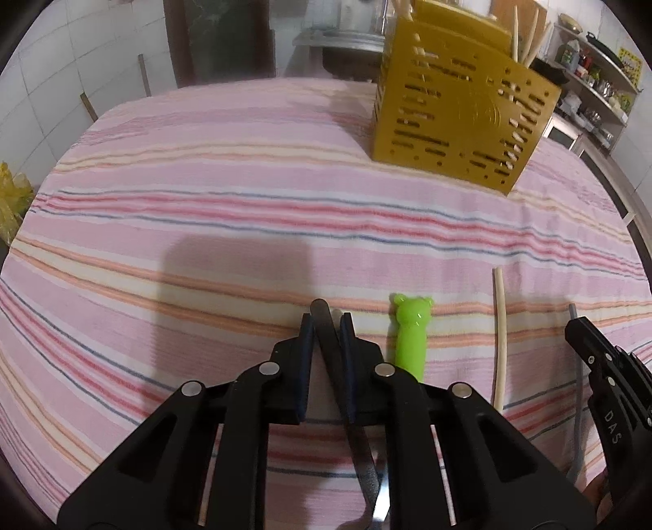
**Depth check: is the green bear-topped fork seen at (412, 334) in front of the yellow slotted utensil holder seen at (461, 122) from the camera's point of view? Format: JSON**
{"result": true}

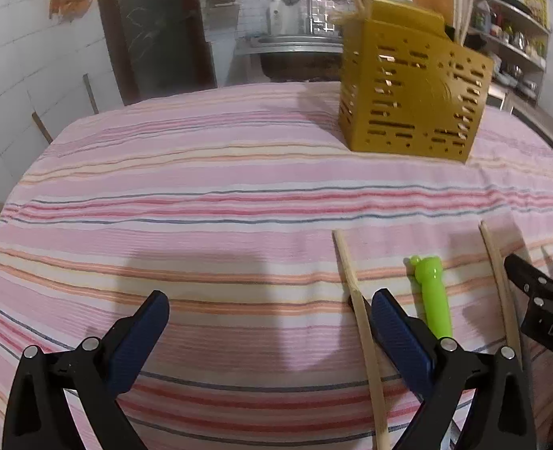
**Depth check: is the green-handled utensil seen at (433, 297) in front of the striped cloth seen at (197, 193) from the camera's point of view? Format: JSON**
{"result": true}

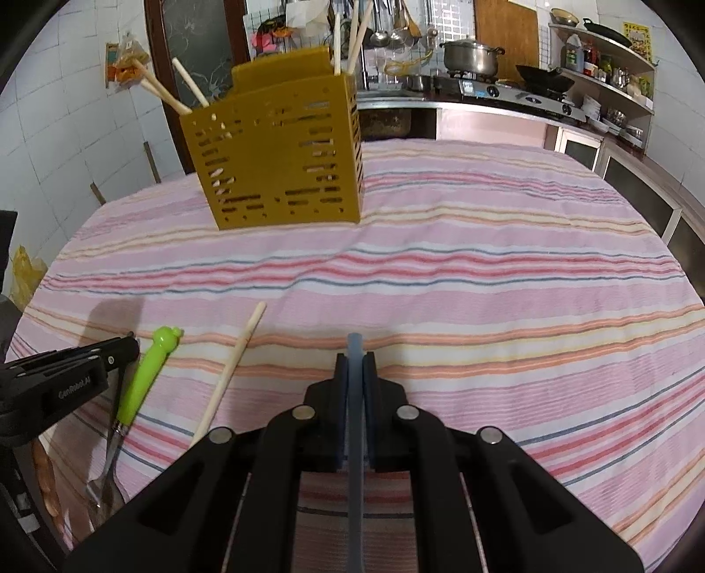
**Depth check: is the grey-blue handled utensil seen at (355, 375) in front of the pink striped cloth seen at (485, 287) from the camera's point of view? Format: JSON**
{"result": true}

